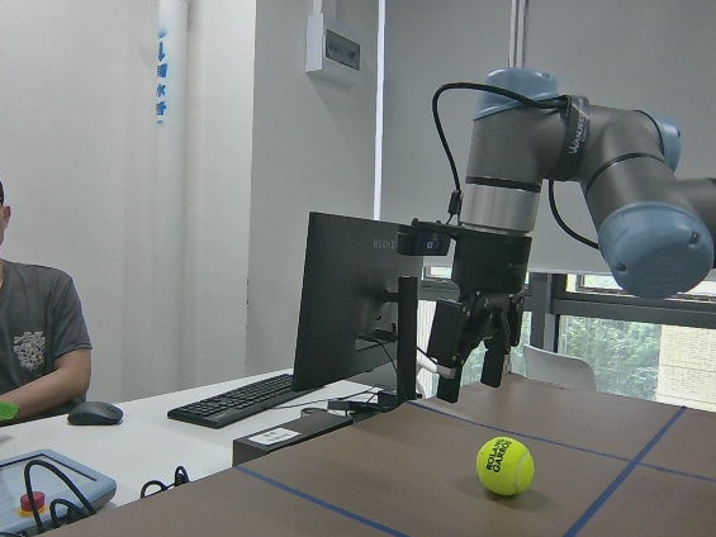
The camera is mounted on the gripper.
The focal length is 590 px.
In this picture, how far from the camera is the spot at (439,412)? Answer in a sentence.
The distance between the lens and the spot at (439,412) is 40.8 in.
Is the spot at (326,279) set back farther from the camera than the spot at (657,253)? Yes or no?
yes
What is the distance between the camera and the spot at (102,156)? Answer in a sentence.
In this image, the depth of the spot at (102,156) is roughly 102.0 in.
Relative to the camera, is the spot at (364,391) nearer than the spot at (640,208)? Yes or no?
no
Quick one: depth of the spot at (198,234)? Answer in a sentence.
From the viewpoint of this photo, the spot at (198,234) is 101.9 in away.
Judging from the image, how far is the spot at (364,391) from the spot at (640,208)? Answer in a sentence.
The real-world distance between the spot at (364,391) and the spot at (640,208) is approximately 44.5 in.
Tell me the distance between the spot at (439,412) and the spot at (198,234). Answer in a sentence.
The segment joining the spot at (439,412) and the spot at (198,234) has a length of 71.2 in.
